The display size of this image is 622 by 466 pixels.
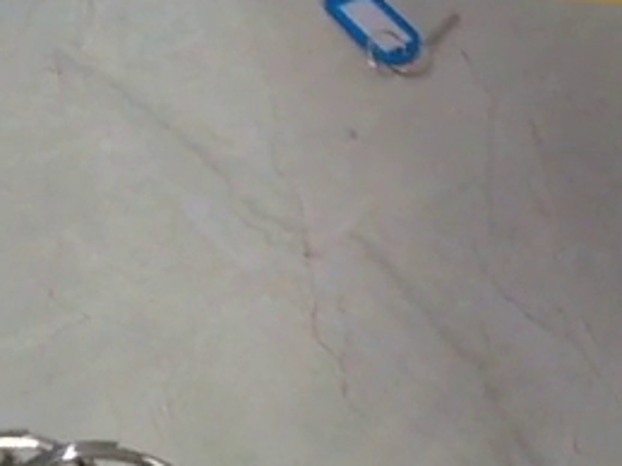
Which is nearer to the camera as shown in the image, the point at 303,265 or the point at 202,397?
the point at 202,397

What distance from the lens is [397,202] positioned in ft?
1.111

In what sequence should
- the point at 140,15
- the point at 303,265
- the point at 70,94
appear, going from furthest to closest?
the point at 140,15, the point at 70,94, the point at 303,265

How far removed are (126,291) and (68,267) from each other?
0.021 m

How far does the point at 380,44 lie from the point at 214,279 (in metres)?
0.121

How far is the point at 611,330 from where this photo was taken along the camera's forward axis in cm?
32.0

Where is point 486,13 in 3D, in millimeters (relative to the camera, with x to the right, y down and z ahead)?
(73, -92, 392)

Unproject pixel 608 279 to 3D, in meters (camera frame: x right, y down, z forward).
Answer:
(0.106, 0.017, 0.330)

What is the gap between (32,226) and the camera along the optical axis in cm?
32.1

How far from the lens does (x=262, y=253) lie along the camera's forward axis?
32.3 cm

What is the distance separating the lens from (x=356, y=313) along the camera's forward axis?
314 millimetres

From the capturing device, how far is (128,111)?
1.144 feet

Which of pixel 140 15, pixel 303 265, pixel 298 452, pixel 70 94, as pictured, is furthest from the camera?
pixel 140 15

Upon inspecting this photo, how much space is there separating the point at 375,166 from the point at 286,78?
0.168ft

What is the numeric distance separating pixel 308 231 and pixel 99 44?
112 millimetres

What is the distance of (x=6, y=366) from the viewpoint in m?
0.295

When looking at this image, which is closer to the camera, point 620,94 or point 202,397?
point 202,397

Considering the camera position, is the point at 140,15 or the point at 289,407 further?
the point at 140,15

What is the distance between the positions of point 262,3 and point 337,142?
7.3 cm

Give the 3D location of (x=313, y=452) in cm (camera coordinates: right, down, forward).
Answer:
(0.1, 6.7, 28.9)

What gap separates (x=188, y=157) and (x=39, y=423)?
0.352 ft

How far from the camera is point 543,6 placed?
1.301ft

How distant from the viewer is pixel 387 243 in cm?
33.0
